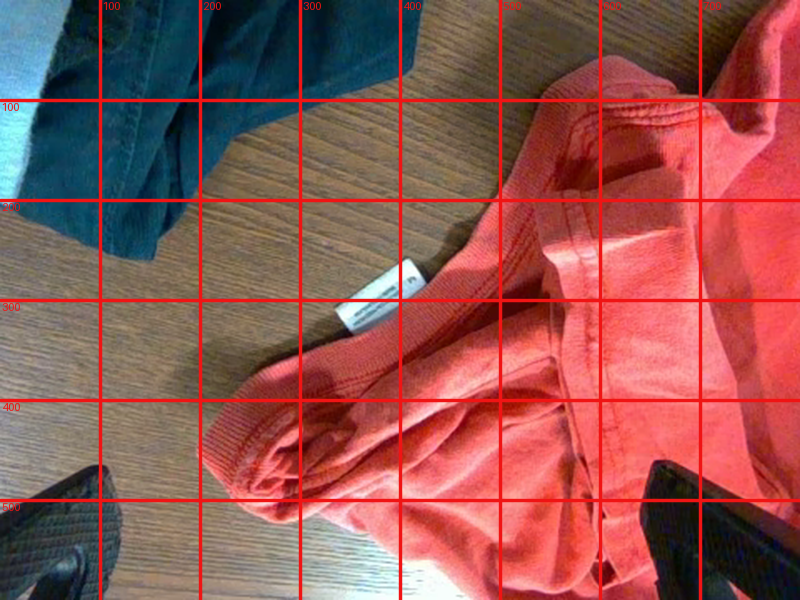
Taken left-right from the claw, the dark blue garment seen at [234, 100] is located 4.1 cm left.
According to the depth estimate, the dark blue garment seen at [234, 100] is 14.9 cm from the camera.
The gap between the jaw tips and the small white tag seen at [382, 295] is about 11.0 cm.
